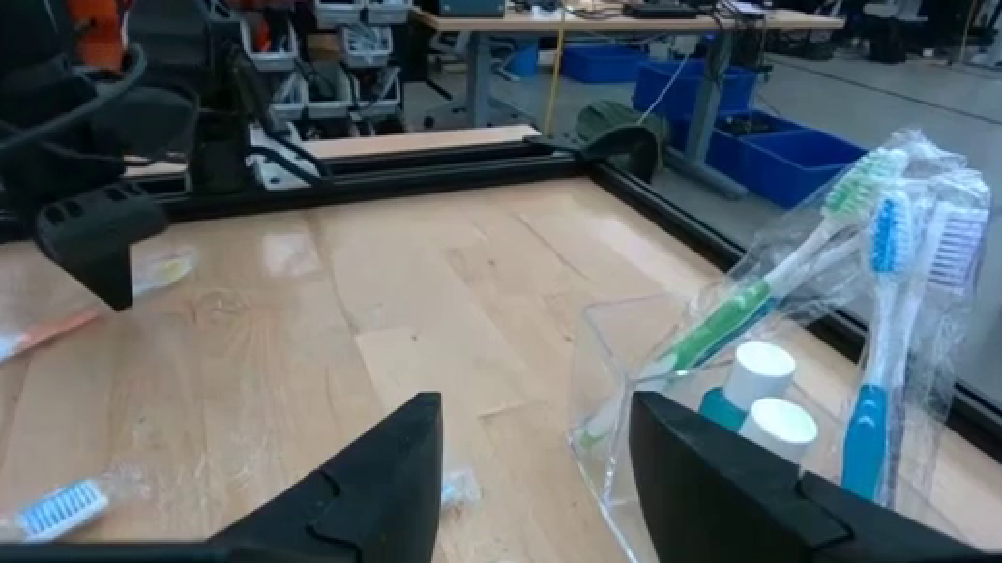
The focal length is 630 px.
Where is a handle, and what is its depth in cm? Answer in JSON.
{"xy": [749, 304], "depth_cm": 25.9}
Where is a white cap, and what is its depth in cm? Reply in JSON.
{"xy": [778, 424], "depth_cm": 21.3}
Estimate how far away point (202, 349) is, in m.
0.387
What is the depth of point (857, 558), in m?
0.054
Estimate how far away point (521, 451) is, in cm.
32.7
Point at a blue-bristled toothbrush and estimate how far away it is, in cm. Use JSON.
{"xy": [890, 246], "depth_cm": 21.2}
